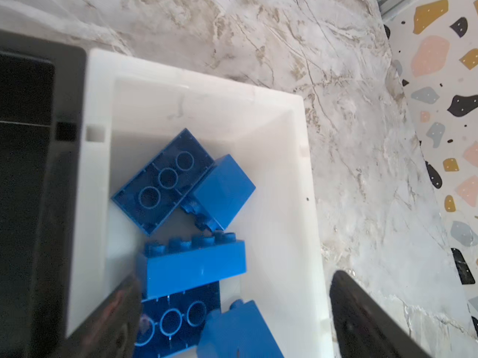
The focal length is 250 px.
<question>Gripper's trailing side when heading for the blue lego located at 154,192, camera view: left or right?</question>
<answer>Right.</answer>
<question>If the image gets a direction arrow showing which way the blue lego located at 154,192 must move to reach the gripper, does it point left or right?</question>
<answer>Right.</answer>
